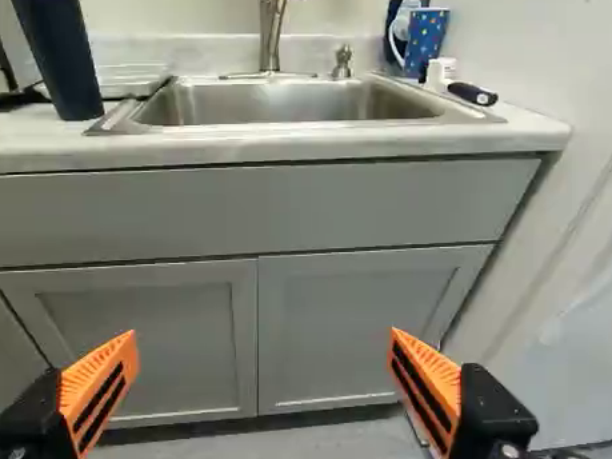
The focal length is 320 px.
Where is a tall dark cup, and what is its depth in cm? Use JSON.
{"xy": [60, 52], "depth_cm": 45.8}
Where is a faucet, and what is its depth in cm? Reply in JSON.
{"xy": [279, 8], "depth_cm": 70.6}
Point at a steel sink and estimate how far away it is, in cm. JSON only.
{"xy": [276, 100], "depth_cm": 83.4}
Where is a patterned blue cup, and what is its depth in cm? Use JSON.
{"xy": [424, 38], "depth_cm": 75.7}
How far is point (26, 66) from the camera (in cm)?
57.5
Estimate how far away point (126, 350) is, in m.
0.170
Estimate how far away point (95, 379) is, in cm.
13.8
